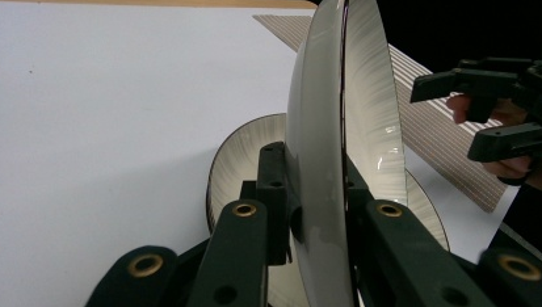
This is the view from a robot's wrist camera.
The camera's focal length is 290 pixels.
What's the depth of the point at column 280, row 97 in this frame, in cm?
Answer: Depth: 35 cm.
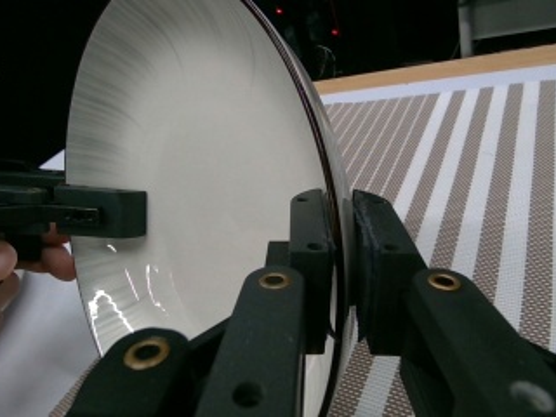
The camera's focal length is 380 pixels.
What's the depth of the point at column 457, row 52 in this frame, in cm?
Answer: Depth: 157 cm.
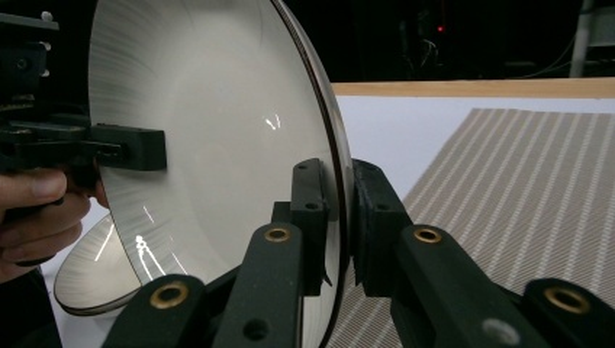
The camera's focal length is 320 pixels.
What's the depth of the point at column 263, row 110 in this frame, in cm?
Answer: Depth: 14 cm.
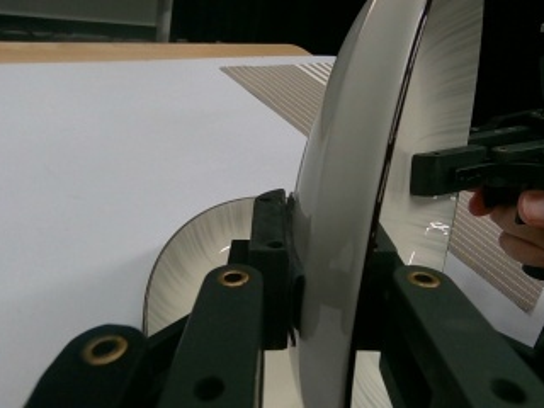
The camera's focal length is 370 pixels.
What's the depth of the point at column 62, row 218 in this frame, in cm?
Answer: Depth: 25 cm.
